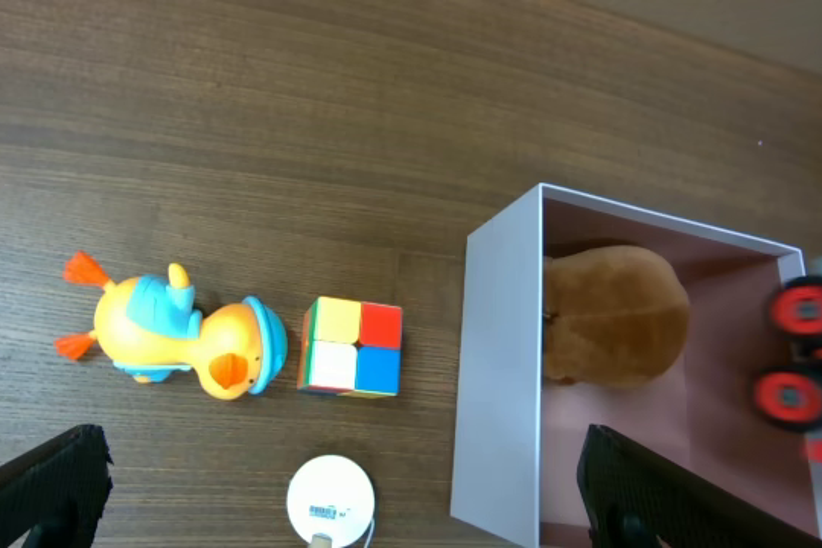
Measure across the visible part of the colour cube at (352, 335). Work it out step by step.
Real span ≈ 5.1 cm
Endpoints: (347, 394), (355, 301)
Span in pixels = √((355 - 347)² + (394 - 301)²) = 93 px
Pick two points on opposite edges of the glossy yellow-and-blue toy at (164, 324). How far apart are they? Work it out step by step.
Real span ≈ 9.9 cm
Endpoints: (97, 310), (285, 349)
Span in pixels = √((285 - 97)² + (349 - 310)²) = 192 px
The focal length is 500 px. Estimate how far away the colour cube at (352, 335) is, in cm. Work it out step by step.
Depth = focal length · real span / span in pixels = 500 · 5.1 / 93 = 27.4 cm
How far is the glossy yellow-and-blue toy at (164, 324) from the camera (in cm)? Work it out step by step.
Depth = focal length · real span / span in pixels = 500 · 9.9 / 192 = 25.8 cm
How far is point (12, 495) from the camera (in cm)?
6.9
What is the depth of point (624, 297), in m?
0.29
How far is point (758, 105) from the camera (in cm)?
48.4
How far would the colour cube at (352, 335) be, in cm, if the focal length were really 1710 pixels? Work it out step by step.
Depth = focal length · real span / span in pixels = 1710 · 5.1 / 93 = 93.8 cm
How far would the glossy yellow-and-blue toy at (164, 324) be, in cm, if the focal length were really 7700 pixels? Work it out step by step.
Depth = focal length · real span / span in pixels = 7700 · 9.9 / 192 = 397.0 cm
